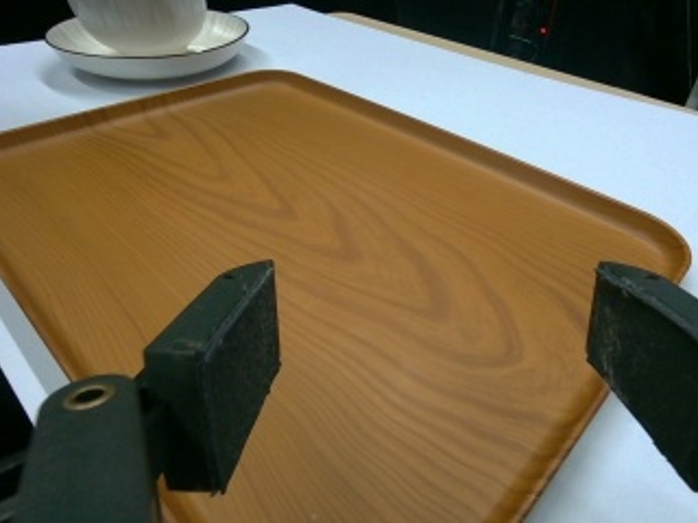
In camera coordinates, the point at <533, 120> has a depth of 38.4 centimeters.
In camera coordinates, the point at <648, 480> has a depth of 15.1 centimeters.
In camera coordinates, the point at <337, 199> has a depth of 28.7 centimeters.
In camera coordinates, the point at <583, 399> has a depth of 17.4 centimeters.
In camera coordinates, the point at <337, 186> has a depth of 29.7 centimeters.
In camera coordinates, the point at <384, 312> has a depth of 21.2 centimeters.
